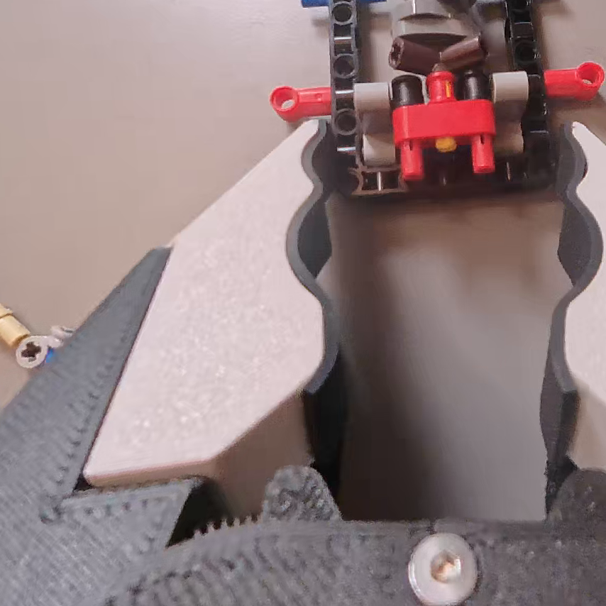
The nearer to the camera, of the point at [83, 342] and the black frame assembly at [433, 44], is the point at [83, 342].
Seen from the camera, of the point at [226, 108] and the point at [309, 355] the further one is the point at [226, 108].
Out of the point at [220, 590] and the point at [67, 169], closest to the camera is the point at [220, 590].
In this photo, of the point at [274, 374] and the point at [437, 588], the more distant one is the point at [274, 374].
The black frame assembly at [433, 44] lies at a distance from the point at [274, 374] of about 0.09 m.
